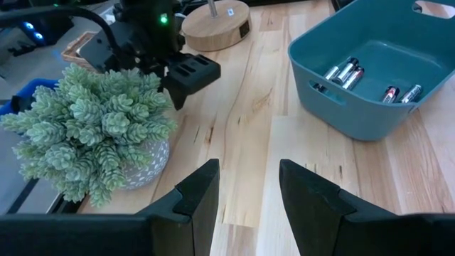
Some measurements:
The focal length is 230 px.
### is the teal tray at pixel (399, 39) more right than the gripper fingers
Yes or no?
Yes.

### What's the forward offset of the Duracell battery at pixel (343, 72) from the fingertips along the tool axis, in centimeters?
22.9 cm.

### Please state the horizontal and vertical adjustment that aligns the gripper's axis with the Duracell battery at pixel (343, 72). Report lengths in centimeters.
14.7 cm right, 2.3 cm up.

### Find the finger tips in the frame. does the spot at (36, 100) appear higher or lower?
Higher.

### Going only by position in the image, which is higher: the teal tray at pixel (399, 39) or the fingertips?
The teal tray at pixel (399, 39).

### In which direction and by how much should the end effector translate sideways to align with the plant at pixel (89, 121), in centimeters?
12.6 cm left.

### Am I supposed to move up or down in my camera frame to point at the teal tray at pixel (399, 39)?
Up.

